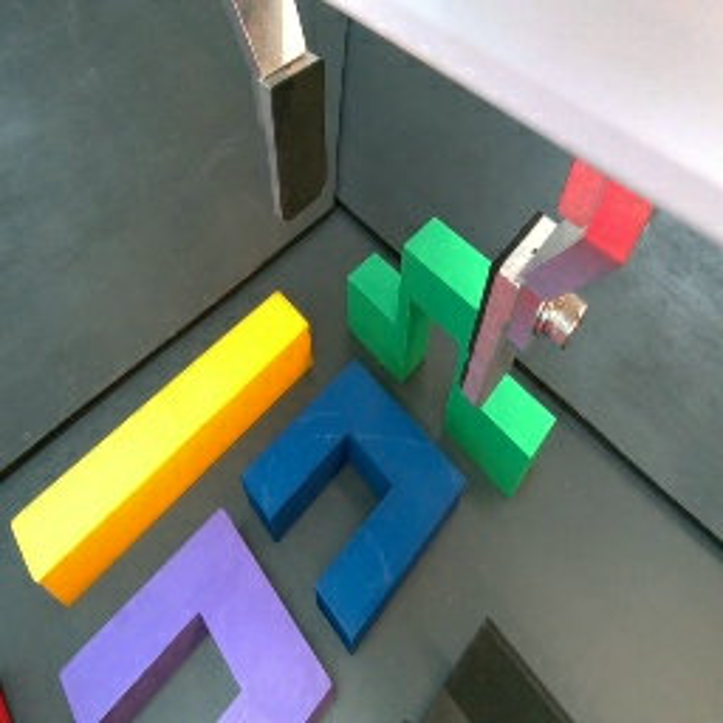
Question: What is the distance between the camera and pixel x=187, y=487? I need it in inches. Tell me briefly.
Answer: The camera sees pixel x=187, y=487 at a depth of 11.9 in.

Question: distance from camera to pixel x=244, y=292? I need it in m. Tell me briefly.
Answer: From where the picture was taken, pixel x=244, y=292 is about 0.386 m away.

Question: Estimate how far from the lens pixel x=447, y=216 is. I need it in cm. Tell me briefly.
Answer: The camera is separated from pixel x=447, y=216 by 38.1 cm.

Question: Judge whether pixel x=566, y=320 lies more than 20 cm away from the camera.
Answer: nope

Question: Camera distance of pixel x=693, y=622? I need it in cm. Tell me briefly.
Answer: The distance between the lens and pixel x=693, y=622 is 26.5 cm.

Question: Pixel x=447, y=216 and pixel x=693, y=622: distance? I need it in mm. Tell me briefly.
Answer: The Euclidean distance from pixel x=447, y=216 to pixel x=693, y=622 measures 272 mm.

